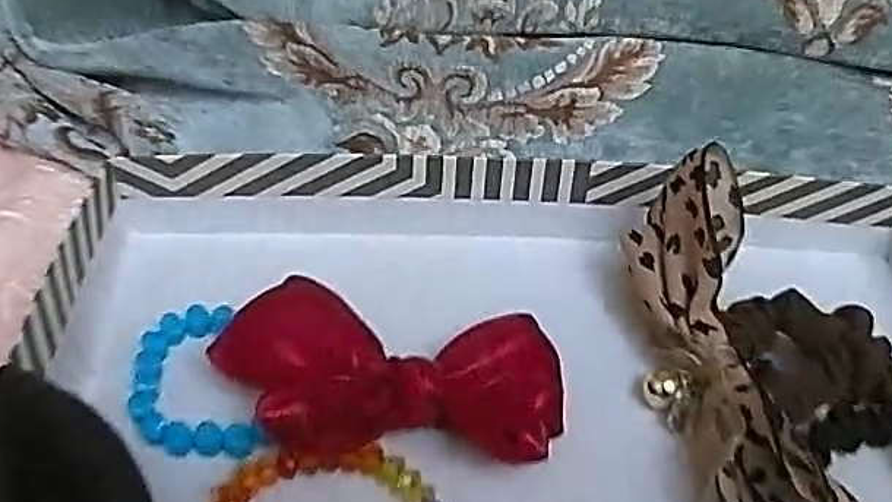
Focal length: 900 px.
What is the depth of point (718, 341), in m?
0.276
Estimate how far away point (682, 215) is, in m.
0.289
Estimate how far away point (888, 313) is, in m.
0.313
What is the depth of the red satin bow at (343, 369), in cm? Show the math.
Actual span ≈ 11.0 cm
Edge pixels: (210, 347), (562, 406)
Span in pixels = sqrt((562 - 210)^2 + (406 - 347)^2) = 357 px
Distance from the camera = focal length * actual span / span in pixels = 900 * 11.0 / 357 = 27.7 cm
